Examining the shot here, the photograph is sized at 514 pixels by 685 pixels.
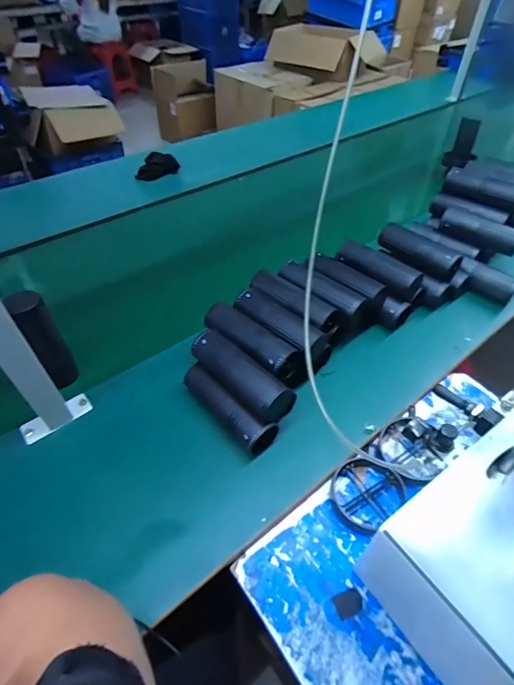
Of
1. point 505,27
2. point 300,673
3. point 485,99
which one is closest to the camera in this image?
point 300,673

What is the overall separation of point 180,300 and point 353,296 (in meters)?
0.535

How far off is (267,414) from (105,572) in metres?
0.272

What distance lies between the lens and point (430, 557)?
0.358 metres

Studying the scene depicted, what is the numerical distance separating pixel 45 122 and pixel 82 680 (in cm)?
276.5

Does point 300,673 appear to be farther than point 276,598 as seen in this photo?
No

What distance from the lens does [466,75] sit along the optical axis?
1800mm

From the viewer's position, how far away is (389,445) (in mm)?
600

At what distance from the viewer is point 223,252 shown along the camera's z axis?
107.9 centimetres

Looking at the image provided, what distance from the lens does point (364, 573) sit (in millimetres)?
481

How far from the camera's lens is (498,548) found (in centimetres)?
36.2

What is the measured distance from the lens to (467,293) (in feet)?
2.617

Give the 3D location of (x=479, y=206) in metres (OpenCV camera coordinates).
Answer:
(0.498, -0.304, 0.872)

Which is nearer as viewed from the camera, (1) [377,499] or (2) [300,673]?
(2) [300,673]

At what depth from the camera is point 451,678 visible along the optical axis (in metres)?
0.410

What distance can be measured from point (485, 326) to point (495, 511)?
1.537 ft

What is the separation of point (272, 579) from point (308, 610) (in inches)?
2.03

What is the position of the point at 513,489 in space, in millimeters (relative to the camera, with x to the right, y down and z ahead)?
(261, 149, 396)

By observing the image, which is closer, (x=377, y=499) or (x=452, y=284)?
(x=377, y=499)

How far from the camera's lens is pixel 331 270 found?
0.736m

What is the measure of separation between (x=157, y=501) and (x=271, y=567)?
0.570 feet

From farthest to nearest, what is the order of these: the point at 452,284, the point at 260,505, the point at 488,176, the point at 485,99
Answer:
the point at 485,99 > the point at 488,176 > the point at 452,284 > the point at 260,505

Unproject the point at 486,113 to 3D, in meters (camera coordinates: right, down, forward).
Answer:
(1.096, -1.093, 1.860)
